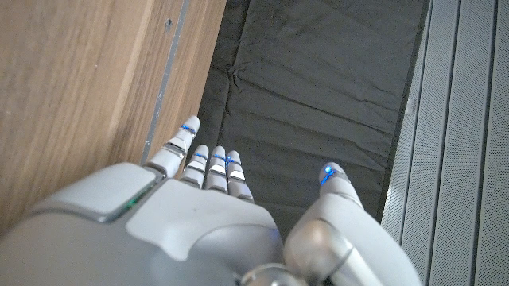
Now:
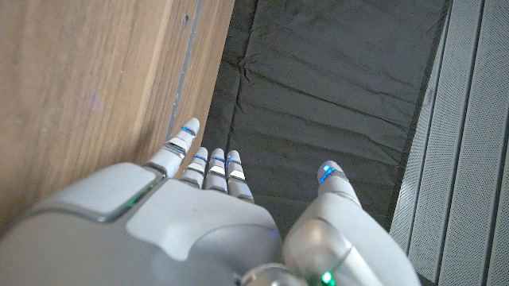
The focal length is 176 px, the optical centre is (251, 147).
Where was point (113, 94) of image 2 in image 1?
[86, 87]
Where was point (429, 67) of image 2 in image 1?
[409, 78]
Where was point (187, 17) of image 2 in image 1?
[170, 20]
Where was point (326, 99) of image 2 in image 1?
[313, 106]
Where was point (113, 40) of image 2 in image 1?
[87, 34]
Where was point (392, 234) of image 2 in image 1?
hidden
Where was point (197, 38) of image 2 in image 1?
[182, 42]
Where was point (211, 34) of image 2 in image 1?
[197, 40]
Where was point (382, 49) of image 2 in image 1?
[365, 60]
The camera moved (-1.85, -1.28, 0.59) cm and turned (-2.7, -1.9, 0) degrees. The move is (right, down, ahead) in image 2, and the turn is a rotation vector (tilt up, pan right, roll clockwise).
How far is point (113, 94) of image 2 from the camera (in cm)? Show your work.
In image 1: (86, 87)
Lens distortion: small
With the camera's turn undone = (86, 87) rotated by (2.7, 1.9, 0) degrees = (94, 80)
Shift in x = 94 - 113 = -19 px
Pixels from centre = 94 - 251 = -157 px
Depth = (focal length * move right - pixels from centre * move ahead) / shift = (176 * (-1.85) - (-157) * 0.59) / (-19) = (-325.6 - (-92.63)) / (-19) = -232.97 / (-19) = 12.3 cm
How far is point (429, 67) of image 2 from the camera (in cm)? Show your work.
In image 1: (409, 78)
Lens distortion: small, but non-square pixels can throw off triangulation
Estimated depth ~ 74.3 cm
